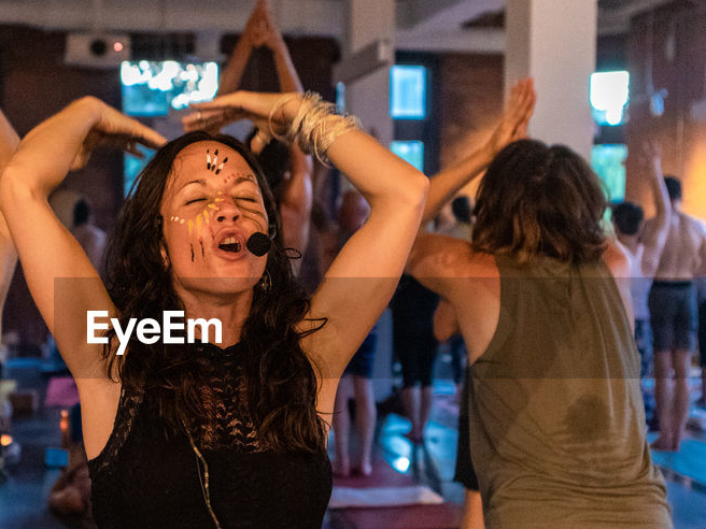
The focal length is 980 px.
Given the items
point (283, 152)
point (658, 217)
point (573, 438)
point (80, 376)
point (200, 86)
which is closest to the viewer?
point (80, 376)

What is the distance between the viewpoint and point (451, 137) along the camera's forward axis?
13.2 m

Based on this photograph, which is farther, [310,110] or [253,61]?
[253,61]

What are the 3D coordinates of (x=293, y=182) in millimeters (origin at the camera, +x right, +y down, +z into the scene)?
(-228, -308, 3697)

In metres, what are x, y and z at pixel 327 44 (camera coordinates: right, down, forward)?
(-0.34, -2.83, 12.84)

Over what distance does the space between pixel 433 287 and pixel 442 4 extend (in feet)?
27.4

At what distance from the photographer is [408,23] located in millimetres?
11147

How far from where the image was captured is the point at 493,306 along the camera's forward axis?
1.97m

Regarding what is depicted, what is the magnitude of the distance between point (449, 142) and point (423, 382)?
6861 millimetres

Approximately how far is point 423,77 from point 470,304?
38.1 ft

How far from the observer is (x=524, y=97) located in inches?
91.1

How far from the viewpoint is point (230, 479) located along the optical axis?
1.29 m

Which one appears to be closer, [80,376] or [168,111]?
[80,376]

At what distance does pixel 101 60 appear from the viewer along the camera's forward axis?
31.2 feet

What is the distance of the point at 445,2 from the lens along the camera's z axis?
32.6 feet

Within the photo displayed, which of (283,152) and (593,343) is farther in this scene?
(283,152)

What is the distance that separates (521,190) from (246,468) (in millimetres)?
957

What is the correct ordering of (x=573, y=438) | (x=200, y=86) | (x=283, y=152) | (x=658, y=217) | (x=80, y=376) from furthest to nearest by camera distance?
1. (x=200, y=86)
2. (x=658, y=217)
3. (x=283, y=152)
4. (x=573, y=438)
5. (x=80, y=376)

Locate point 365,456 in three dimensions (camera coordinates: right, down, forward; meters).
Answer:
(0.08, 1.19, 6.02)

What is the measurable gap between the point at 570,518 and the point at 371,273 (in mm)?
683

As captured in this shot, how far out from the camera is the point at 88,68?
11.7 metres

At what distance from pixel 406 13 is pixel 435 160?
94.9 inches

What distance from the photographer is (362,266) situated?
57.7 inches
